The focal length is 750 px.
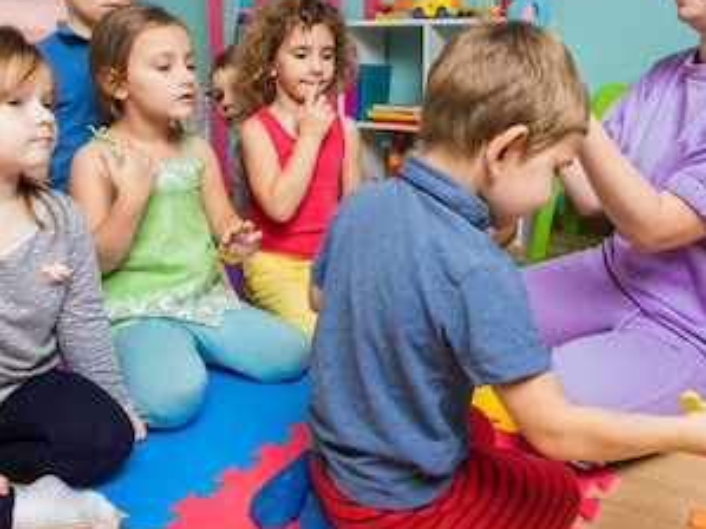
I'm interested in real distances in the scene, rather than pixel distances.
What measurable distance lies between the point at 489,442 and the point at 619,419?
360 mm

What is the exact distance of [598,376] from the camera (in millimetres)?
1208

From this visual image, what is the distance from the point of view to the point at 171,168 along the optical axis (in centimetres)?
155

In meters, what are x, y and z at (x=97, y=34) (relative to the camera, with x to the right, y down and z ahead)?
(-0.49, -0.45, 1.50)

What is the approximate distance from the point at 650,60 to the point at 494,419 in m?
1.80

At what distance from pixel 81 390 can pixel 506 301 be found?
2.49 feet

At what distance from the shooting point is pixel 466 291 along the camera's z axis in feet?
2.64

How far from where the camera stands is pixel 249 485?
1.24 metres

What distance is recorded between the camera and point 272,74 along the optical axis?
173 cm

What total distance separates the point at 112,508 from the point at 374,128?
216cm

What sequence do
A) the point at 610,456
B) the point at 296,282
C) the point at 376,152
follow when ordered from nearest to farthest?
the point at 610,456, the point at 296,282, the point at 376,152

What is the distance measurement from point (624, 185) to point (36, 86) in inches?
34.9

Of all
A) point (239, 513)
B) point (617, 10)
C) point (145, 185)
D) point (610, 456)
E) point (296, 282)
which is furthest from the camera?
point (617, 10)

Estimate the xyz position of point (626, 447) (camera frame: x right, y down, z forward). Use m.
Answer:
(0.31, 0.20, 0.84)

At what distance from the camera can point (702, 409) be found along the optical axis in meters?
0.85

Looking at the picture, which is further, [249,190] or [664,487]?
[249,190]

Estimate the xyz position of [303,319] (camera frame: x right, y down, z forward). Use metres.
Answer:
(-0.10, 0.12, 1.72)

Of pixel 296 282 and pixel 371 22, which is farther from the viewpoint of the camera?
pixel 371 22

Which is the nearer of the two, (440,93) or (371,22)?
(440,93)

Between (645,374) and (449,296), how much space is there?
56 cm

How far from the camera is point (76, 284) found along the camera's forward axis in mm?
1250

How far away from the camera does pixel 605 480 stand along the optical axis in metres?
1.22

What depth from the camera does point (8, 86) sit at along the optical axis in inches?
43.9
